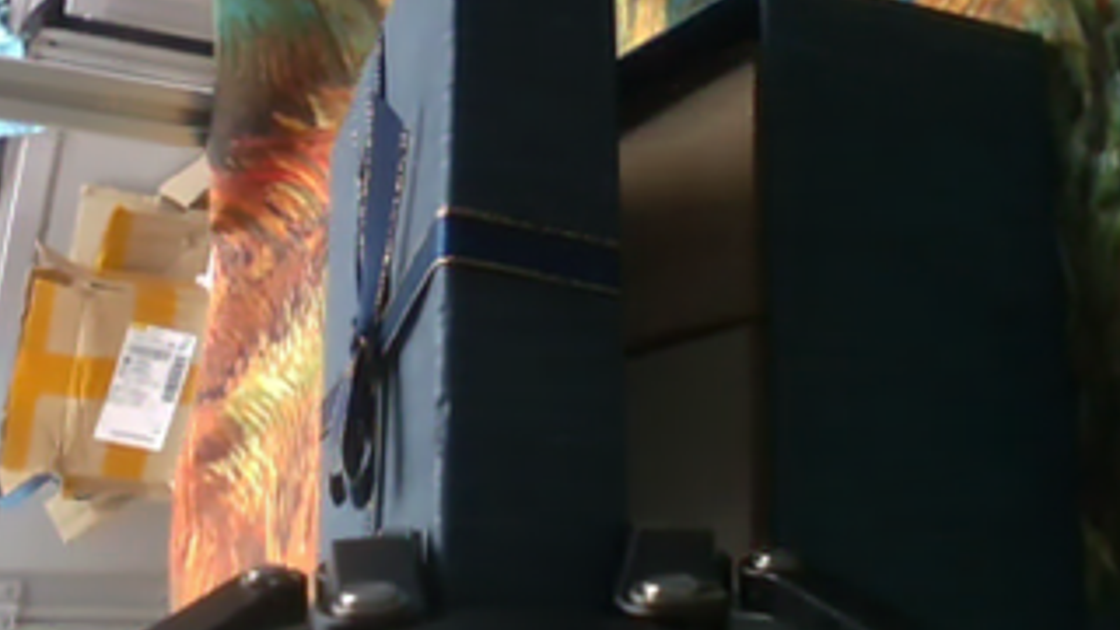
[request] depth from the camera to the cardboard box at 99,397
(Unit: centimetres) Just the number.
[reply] 171.4
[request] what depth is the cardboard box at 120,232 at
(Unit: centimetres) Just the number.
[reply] 187.6
